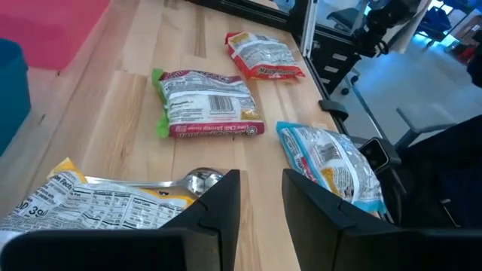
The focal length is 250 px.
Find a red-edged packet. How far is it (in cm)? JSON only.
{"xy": [262, 55], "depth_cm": 43.7}
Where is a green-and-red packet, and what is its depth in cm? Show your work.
Position in the image: (207, 105)
Opposite edges: (161, 102), (253, 101)
Size in pixels = √((253 − 161)² + (102 − 101)²) = 92 px
Physical size ≈ 11.9 cm
Distance from the camera = focal length × physical size / size in pixels = 250 × 11.9 / 92 = 32.3 cm
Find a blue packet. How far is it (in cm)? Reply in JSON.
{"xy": [330, 162], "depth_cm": 29.9}
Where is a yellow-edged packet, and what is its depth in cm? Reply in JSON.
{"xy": [91, 199], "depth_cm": 18.9}
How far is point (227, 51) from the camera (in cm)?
47.1
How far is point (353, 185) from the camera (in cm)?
28.8
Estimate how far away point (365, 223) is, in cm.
6.1
